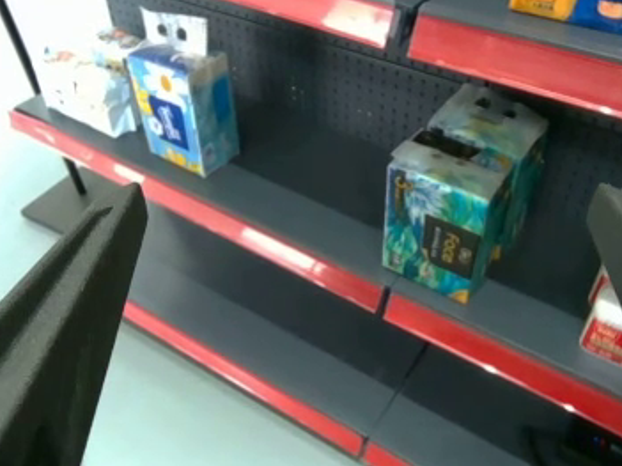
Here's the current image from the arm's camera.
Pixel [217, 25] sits 1063 millimetres from the camera.
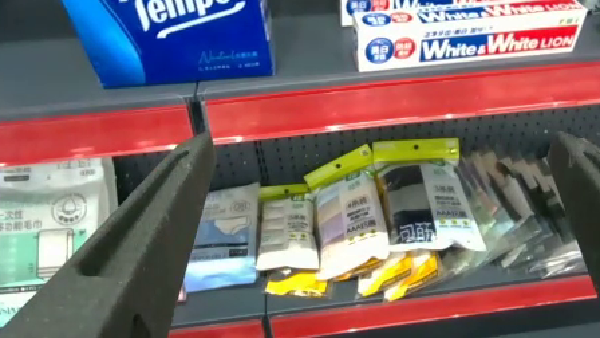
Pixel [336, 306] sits 681 millimetres from the camera.
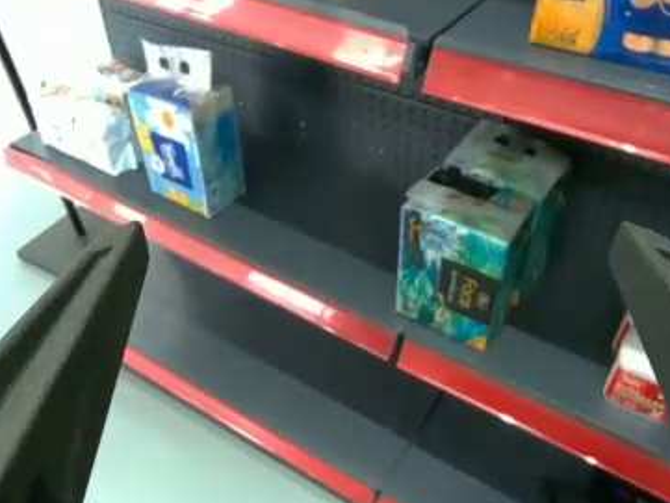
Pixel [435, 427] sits 1076 millimetres from the camera.
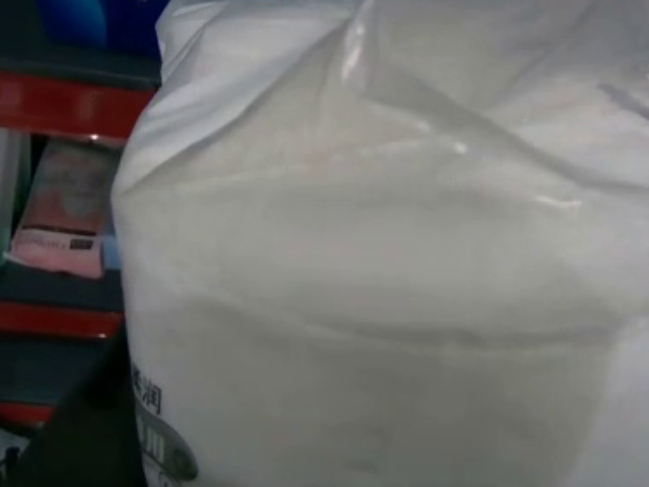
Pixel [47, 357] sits 1103 millimetres from the camera.
